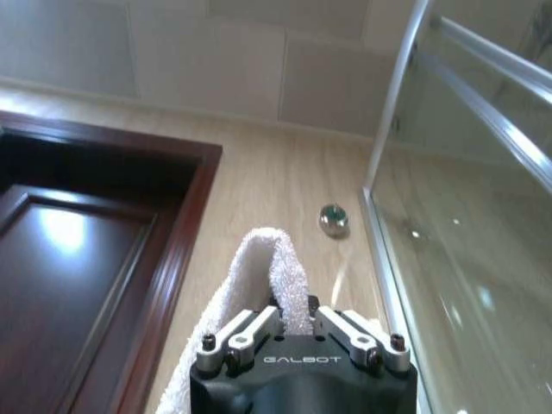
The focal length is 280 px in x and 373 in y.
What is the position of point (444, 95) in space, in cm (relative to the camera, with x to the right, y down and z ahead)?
(36.0, -18.8, 60.5)

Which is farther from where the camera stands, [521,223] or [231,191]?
[231,191]

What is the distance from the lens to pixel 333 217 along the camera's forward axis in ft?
2.824

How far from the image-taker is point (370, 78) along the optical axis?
44.46 inches

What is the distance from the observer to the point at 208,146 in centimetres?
104.7

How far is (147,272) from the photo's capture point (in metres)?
0.818

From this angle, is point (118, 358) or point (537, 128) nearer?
point (537, 128)

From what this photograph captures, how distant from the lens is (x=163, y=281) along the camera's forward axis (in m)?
0.659

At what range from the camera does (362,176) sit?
1073 millimetres

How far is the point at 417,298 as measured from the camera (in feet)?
2.178

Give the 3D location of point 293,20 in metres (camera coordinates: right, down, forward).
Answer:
(0.057, -0.537, 1.052)

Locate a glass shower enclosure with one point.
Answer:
(482, 224)

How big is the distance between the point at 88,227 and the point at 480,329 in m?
1.061

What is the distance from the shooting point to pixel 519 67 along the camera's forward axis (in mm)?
435

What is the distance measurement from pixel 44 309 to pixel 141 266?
23.5 centimetres

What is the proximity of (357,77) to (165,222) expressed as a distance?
84.8 cm

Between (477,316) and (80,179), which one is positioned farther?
(80,179)

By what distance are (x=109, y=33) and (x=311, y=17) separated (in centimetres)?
79.4
